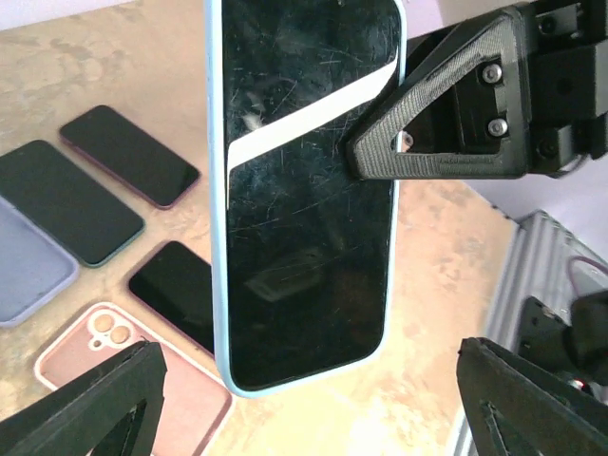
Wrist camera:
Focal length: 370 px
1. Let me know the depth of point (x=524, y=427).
2.6 inches.
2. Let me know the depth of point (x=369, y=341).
6.1 inches.
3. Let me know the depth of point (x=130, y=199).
15.5 inches.
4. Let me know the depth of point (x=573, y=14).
5.3 inches.
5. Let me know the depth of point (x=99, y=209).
14.5 inches.
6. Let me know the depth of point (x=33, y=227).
13.2 inches.
